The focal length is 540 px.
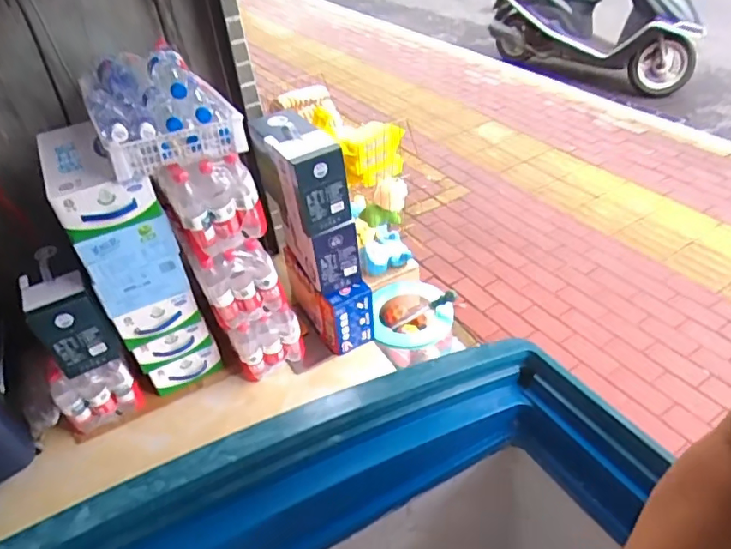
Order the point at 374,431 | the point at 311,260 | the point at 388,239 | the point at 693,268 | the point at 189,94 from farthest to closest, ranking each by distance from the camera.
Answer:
the point at 693,268 → the point at 388,239 → the point at 311,260 → the point at 189,94 → the point at 374,431

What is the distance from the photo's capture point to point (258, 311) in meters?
1.398

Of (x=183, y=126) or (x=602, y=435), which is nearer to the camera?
(x=602, y=435)

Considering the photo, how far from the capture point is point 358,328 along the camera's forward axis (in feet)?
5.063

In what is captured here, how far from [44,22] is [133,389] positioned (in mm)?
916

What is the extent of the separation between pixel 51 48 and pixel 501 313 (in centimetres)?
162.2

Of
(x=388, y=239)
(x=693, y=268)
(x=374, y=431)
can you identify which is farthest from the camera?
(x=693, y=268)

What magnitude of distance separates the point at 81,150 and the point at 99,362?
0.496m

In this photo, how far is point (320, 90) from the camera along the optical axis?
172.3cm

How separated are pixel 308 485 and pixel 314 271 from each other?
3.463 feet

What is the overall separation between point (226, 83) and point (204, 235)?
0.590 metres

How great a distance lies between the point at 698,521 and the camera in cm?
32.6

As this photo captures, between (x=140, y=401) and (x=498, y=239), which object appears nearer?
(x=140, y=401)

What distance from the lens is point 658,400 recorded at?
5.467 feet

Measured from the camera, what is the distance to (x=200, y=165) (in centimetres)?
115.3

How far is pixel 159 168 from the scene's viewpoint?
1.118 m

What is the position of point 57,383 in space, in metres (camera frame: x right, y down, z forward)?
(-0.758, 0.267, 1.335)

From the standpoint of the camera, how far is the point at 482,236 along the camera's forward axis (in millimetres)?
2392

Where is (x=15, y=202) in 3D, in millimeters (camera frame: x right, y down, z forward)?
(-910, -186, 1411)

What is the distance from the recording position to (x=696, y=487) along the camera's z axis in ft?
1.087

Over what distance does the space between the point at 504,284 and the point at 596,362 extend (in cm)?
50.2

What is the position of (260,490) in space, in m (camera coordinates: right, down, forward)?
(-0.077, 0.158, 0.397)
